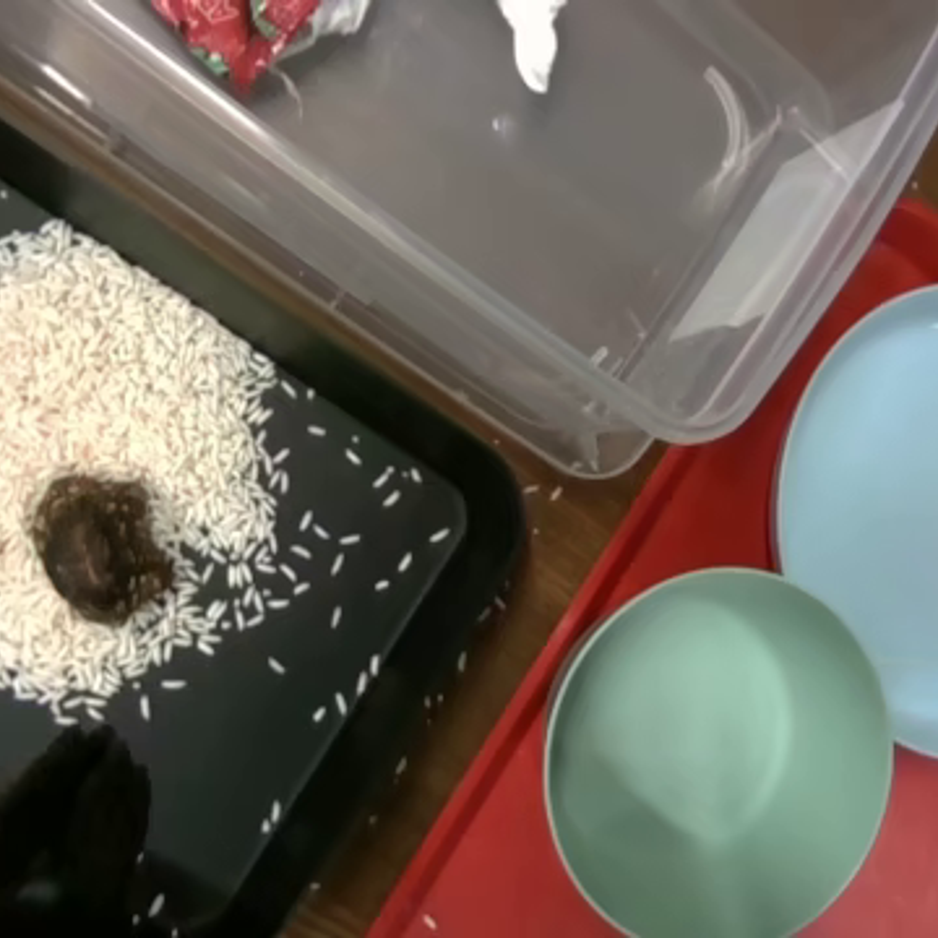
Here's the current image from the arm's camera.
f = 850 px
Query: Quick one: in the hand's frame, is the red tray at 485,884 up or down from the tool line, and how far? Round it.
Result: 7 inches down.
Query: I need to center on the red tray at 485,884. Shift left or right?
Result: Left.
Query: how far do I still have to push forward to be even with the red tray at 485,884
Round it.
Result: About 5 inches.
